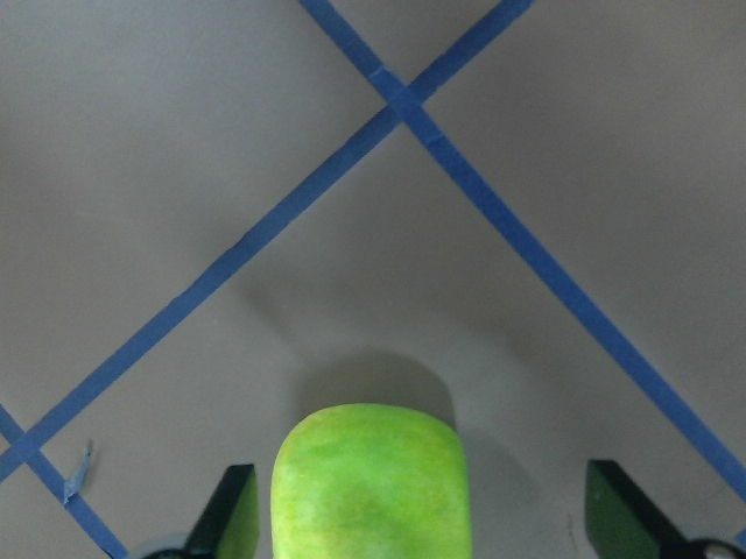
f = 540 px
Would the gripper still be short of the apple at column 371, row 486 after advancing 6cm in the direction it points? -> no
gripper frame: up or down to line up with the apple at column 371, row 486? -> down
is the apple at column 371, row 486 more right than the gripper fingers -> no
